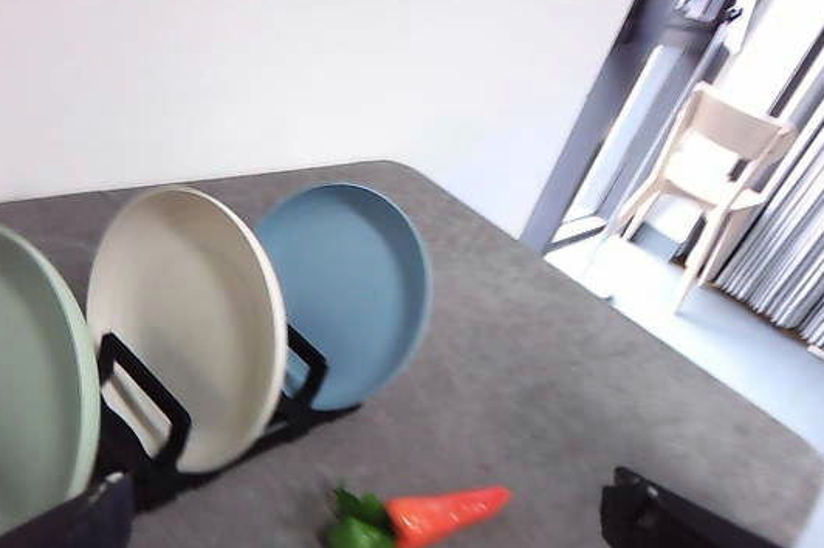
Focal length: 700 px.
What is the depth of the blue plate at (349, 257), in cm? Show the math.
True size ≈ 18.7 cm
Opposite edges: (323, 186), (387, 382)
Apparent size = sqrt((387 - 323)^2 + (382 - 186)^2) = 206 px
Distance from the camera = focal length * true size / apparent size = 700 * 18.7 / 206 = 63.5 cm
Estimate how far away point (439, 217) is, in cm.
105.1
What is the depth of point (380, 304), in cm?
60.4
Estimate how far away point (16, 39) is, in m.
0.654
